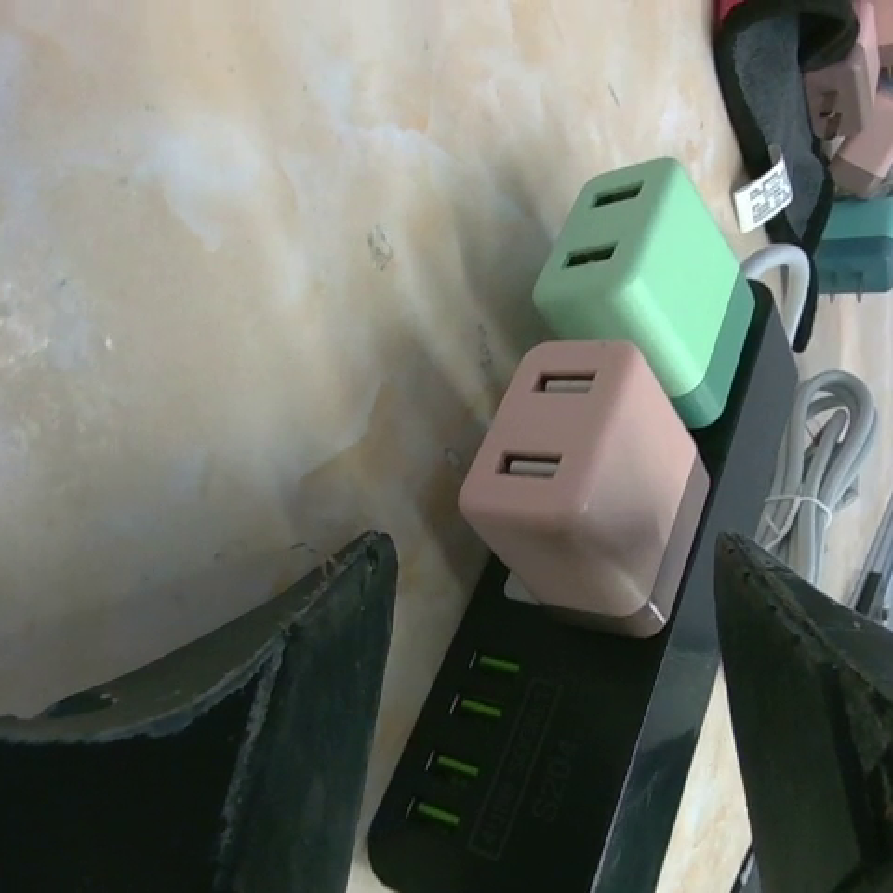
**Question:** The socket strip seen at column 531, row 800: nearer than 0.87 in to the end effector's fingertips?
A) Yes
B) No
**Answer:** B) No

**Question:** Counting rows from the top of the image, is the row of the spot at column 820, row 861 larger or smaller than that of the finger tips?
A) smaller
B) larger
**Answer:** B) larger

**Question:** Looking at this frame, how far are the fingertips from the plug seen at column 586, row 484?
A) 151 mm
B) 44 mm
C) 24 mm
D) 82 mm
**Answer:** C) 24 mm

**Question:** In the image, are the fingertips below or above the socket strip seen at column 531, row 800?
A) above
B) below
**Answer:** A) above

